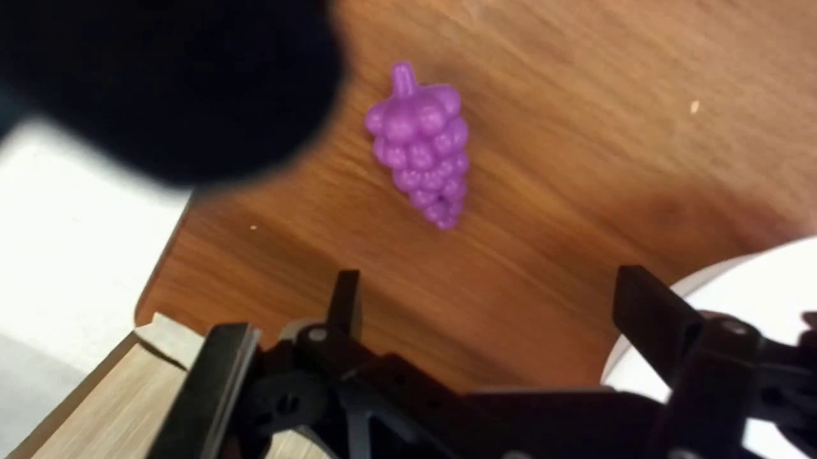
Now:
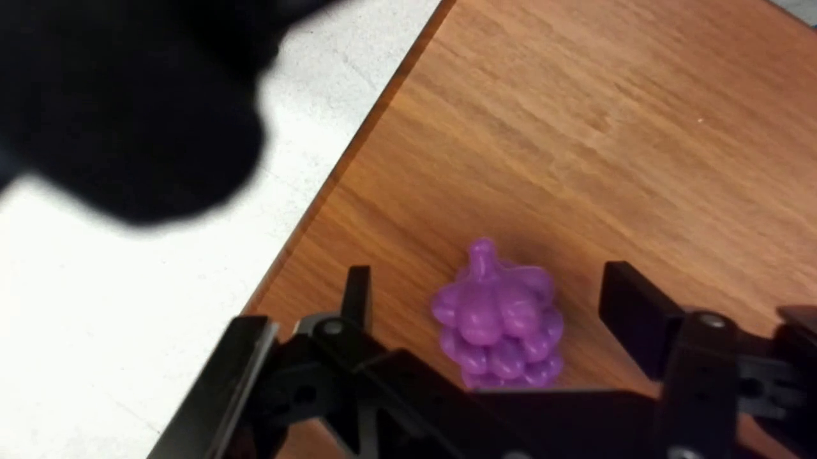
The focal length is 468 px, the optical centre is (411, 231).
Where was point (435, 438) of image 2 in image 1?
on the gripper
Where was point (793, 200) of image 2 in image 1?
[657, 24]
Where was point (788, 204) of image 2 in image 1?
[652, 28]
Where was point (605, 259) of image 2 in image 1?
[507, 82]
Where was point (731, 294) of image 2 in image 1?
[604, 106]
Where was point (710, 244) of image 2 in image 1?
[590, 65]
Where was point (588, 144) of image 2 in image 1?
out of view
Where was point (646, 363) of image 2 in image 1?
on the gripper
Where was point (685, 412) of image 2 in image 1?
on the gripper
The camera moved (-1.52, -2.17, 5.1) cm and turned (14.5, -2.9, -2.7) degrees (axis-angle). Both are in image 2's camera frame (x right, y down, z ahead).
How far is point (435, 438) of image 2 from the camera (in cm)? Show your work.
In image 1: it moves with the camera, so can't triangulate
Estimated depth ≈ 8.1 cm
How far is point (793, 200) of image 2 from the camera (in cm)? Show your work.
In image 1: (657, 24)
Lens distortion: small
Without the rotation = (657, 24) rotated by (-14.5, 2.9, 2.7) degrees = (675, 162)
Shift in x = 675 − 793 = -118 px
Pixels from centre = 675 − 411 = 264 px
Depth = (focal length × move right − pixels from centre × move ahead) / shift = (468 × (-1.52) − 264 × 5.1) / (-118) = (-711.36 − 1346.4) / (-118) = -2057.76 / (-118) = 17.4 cm
